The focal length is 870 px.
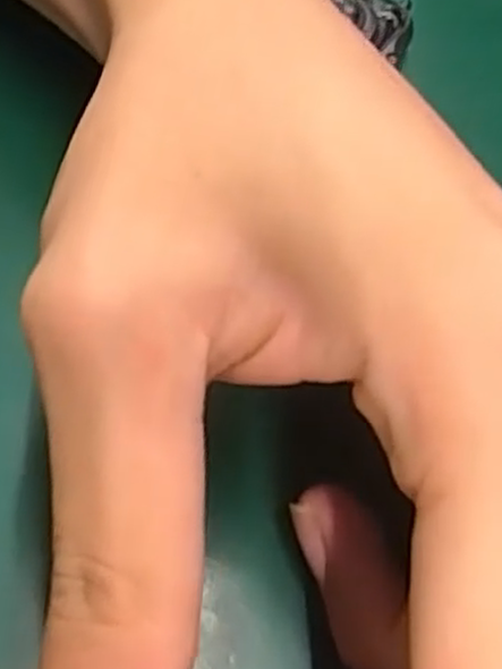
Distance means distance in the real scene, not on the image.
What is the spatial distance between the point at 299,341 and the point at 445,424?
24 millimetres

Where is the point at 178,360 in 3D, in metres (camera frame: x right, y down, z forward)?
(-0.010, 0.003, 0.113)

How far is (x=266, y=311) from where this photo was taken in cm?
11.7

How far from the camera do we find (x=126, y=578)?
10.7 centimetres

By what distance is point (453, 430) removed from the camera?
0.101 m

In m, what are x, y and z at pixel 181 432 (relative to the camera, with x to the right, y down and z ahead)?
(-0.009, 0.013, 0.113)

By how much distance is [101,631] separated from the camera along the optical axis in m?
0.107

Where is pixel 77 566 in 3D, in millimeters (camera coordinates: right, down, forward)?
(-22, 29, 110)

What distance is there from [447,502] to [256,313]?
35mm

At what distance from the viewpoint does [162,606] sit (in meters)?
0.108

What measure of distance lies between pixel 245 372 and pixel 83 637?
0.041 metres

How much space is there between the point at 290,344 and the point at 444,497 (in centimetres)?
2.9

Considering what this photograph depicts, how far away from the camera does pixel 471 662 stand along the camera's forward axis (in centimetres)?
10.0

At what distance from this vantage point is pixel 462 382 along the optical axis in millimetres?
101

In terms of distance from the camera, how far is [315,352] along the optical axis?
0.117 metres

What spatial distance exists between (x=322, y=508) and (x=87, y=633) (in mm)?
49

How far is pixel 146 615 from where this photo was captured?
4.21 inches
